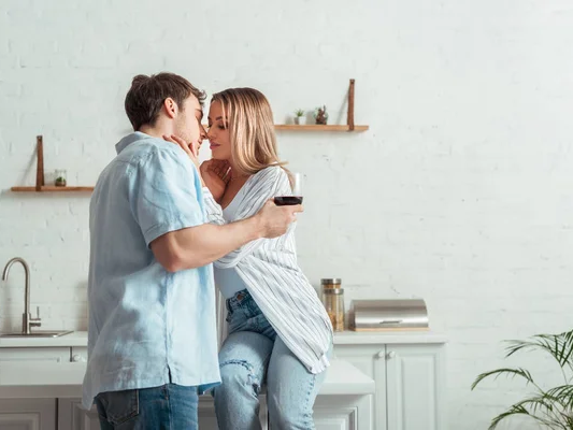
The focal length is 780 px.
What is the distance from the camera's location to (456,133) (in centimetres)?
456

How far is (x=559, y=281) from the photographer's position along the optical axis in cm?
455

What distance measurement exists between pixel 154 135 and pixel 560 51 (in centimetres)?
338

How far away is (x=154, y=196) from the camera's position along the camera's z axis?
5.64 ft

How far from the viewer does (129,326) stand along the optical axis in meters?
1.67

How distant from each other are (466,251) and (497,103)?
0.88m

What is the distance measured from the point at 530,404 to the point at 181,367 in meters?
3.30

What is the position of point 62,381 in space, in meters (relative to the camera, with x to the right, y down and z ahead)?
(-0.64, 0.47, 2.22)

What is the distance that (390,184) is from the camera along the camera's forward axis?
4516mm

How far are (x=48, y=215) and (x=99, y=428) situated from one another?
2.40 meters

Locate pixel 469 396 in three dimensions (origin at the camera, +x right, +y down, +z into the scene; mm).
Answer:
(1045, 1036, 4479)

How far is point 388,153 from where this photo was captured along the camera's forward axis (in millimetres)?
4524

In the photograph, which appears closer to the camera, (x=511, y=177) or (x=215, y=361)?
(x=215, y=361)

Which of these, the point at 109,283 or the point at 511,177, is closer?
the point at 109,283

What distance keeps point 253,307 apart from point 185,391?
2.09 ft

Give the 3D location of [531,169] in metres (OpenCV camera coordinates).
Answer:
(1.43, -0.27, 4.59)

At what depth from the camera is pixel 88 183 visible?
14.6 feet

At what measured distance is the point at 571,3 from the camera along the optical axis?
15.2 ft

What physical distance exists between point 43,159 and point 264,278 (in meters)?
2.60

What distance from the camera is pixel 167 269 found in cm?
172
